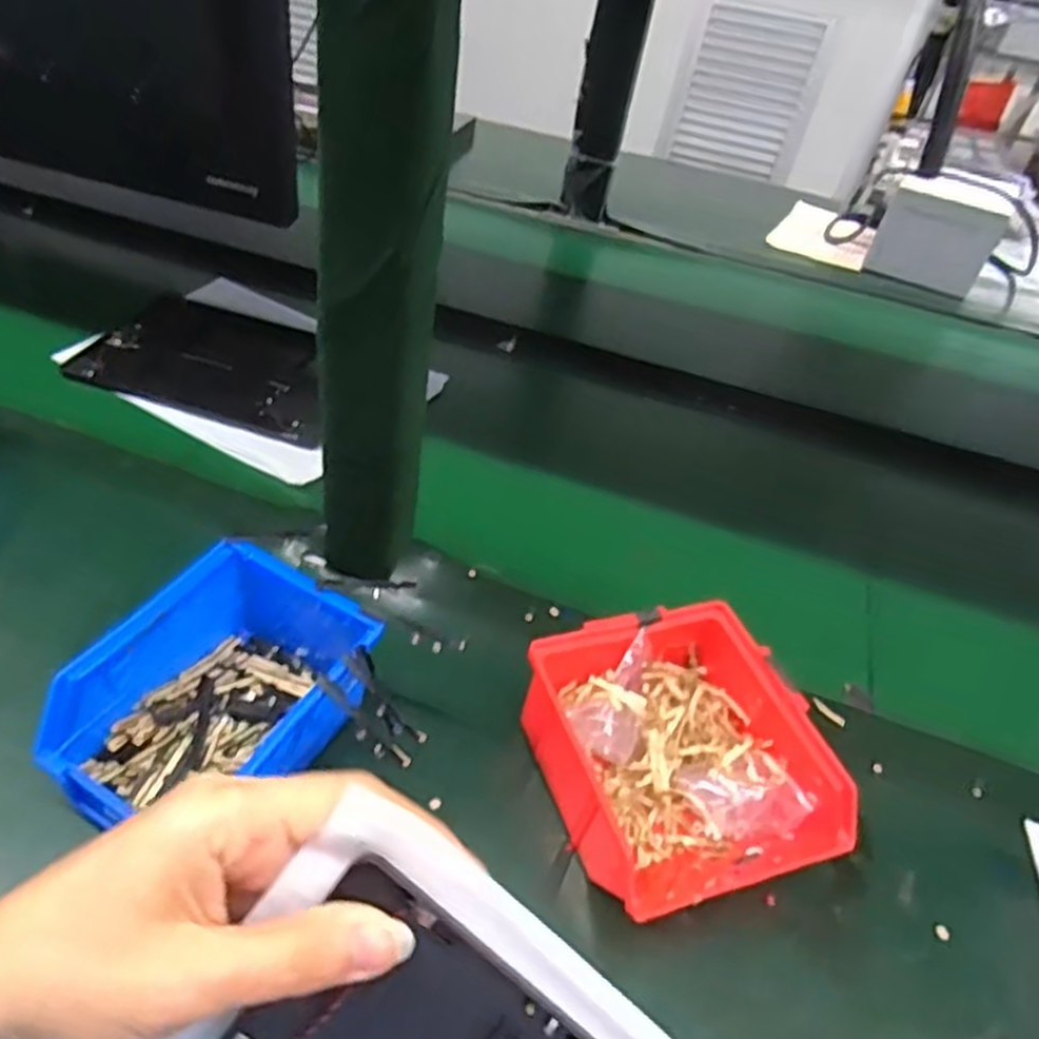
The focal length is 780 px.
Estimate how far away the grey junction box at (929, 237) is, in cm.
96.9
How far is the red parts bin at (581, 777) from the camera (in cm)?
40.2
